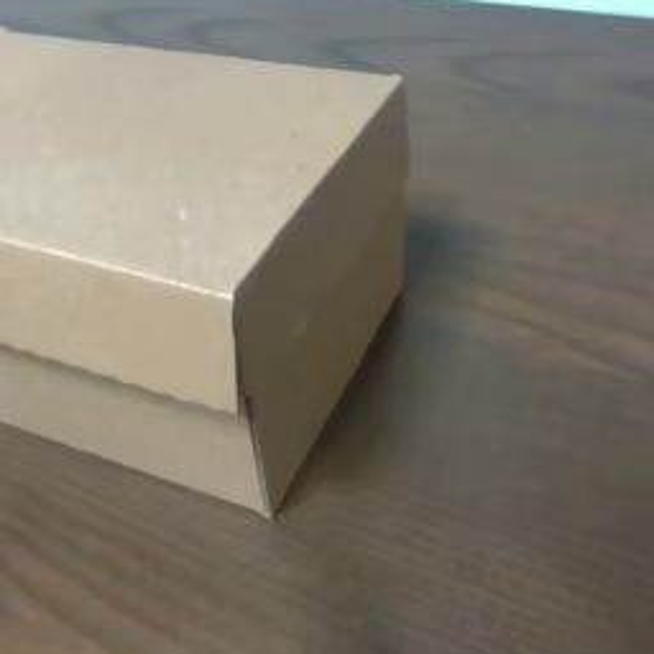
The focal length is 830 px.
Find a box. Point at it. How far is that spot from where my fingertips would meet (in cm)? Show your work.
Where the fingertips would meet: pixel (276, 653), depth: about 9.5 cm
Box: pixel (90, 223), depth: about 23.8 cm
Forward = object depth - fingertip depth = 23.8 - 9.5 = 14.3 cm
Right of the fingertips: about -5.4 cm
Down from the fingertips: about -7.1 cm
Straight-line distance = sqrt(forward^2 + right^2 + down^2) = sqrt(14.3^2 + (-5.4)^2 + (-7.1)^2) = 16.9 cm
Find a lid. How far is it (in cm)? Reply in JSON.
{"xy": [44, 197], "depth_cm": 25.0}
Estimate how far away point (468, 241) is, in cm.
39.0
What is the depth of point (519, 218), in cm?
40.1
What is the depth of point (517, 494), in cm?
28.2
